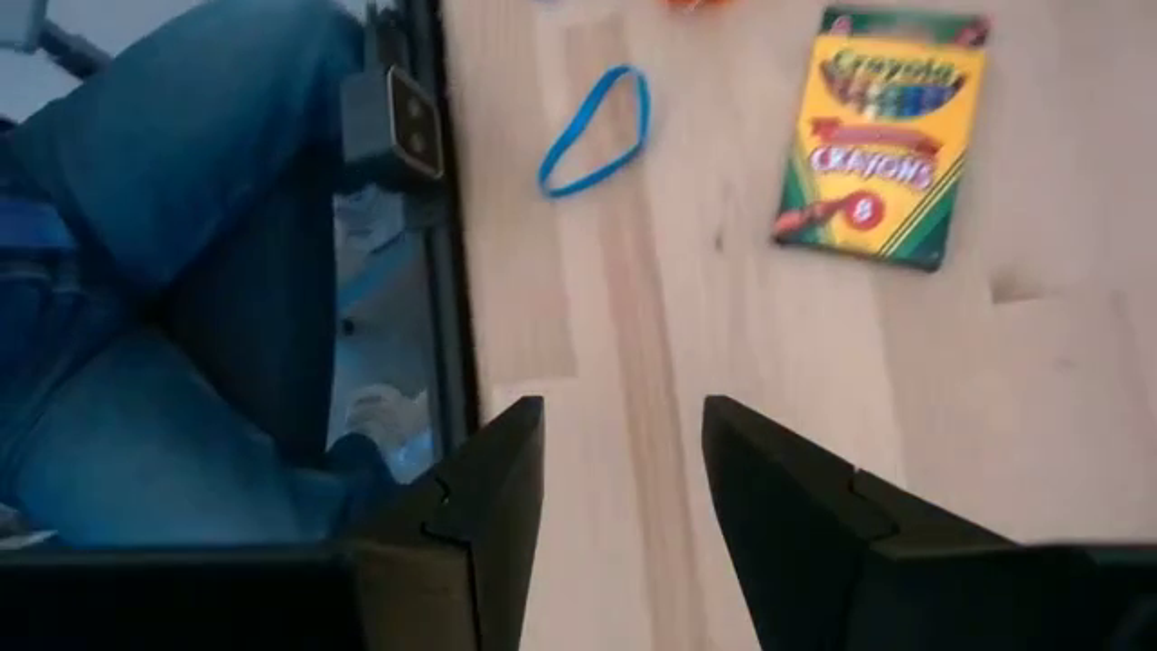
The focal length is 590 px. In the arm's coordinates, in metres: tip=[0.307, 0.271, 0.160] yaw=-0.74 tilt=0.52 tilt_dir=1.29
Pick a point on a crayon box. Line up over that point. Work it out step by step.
Crayon box: at (897, 60)
Going straight down, the gripper lands at: (688, 397)
Error right in the image: about 0.095 m
Error up in the image: about 0.149 m
Image right, in the arm's axes = (cos(yaw), sin(yaw)) = (cos(-0.74), sin(-0.74)) = (0.738, -0.674)
Image up, in the arm's axes = (-sin(yaw), cos(yaw)) = (0.674, 0.738)
Move = error right * image right + error up * image up = 0.095 * (0.738, -0.674) + 0.149 * (0.674, 0.738) = (0.171, 0.046) m
New position = tip + move = (0.307, 0.271) + (0.171, 0.046) = (0.478, 0.317) m
Length of the move = sqrt(0.171^2 + 0.046^2) = 0.177 m
Lined up already (within 0.02 m)? 0.177 >= 0.02, so no
